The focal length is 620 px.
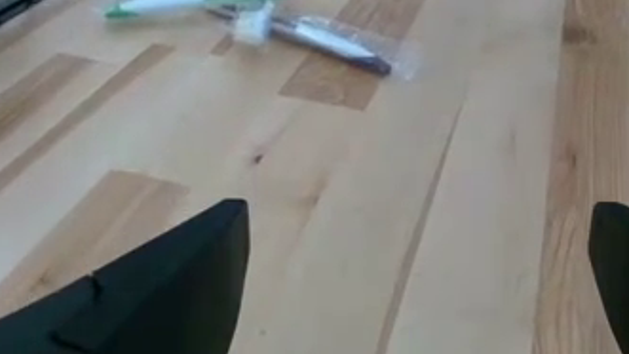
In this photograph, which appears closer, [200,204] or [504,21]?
[200,204]

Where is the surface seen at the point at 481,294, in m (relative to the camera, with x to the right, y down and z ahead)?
(0.058, 0.040, 0.213)

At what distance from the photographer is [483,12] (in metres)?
0.378

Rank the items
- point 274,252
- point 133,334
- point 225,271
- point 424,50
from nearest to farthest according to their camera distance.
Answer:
1. point 133,334
2. point 225,271
3. point 274,252
4. point 424,50

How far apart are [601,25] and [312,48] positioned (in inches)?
7.05

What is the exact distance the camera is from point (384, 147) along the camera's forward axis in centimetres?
27.5

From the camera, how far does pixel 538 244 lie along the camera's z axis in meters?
0.228

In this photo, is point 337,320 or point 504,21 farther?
point 504,21

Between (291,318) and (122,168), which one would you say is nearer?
(291,318)

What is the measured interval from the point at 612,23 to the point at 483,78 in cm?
11.5

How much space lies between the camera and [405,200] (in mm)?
249

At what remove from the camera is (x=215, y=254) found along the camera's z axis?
3.58 inches

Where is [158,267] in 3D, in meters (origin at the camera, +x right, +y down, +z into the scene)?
(-0.019, 0.011, 0.081)

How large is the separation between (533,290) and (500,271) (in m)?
0.013

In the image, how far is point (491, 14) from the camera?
0.375 metres

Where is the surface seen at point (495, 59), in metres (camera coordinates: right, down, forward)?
(0.100, -0.064, 0.332)

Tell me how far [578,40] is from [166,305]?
1.096ft

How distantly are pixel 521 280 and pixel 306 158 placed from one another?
103 millimetres

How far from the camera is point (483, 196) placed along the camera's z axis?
0.818ft

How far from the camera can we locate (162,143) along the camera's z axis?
282 millimetres

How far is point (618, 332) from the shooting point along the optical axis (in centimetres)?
9.6

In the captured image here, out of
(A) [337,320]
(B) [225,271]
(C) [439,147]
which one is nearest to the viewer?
(B) [225,271]

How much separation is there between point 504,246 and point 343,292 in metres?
0.064
